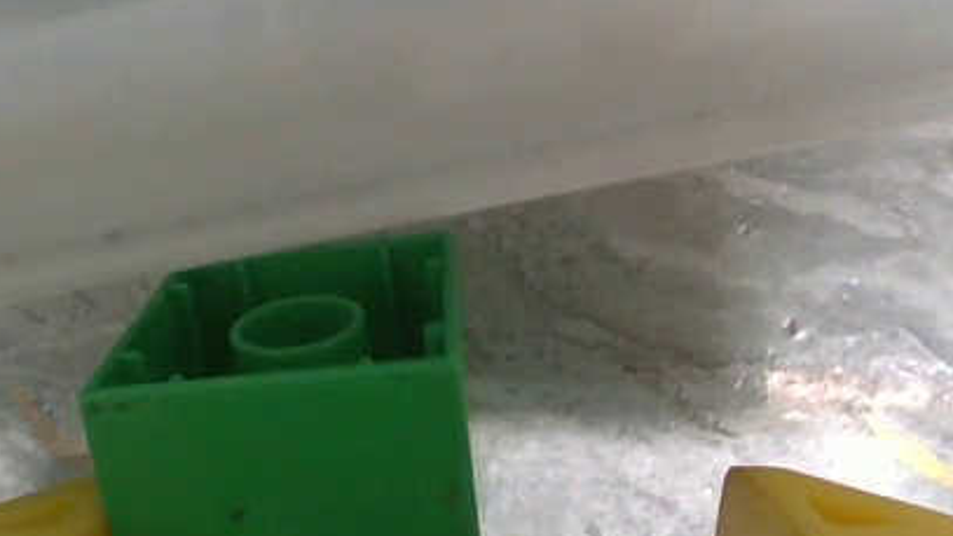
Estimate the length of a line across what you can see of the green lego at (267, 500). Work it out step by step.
True size ~ 3.1 cm
Edge pixels: (108, 514), (472, 482)
Apparent size = sqrt((472 - 108)**2 + (514 - 482)**2) = 365 px
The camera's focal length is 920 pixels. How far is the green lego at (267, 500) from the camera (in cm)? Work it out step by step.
Depth = focal length * true size / apparent size = 920 * 3.1 / 365 = 7.8 cm
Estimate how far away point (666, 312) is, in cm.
10.6
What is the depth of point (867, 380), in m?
0.11
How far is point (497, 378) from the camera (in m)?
0.11
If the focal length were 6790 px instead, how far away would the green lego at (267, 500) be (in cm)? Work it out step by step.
Depth = focal length * true size / apparent size = 6790 * 3.1 / 365 = 57.7 cm
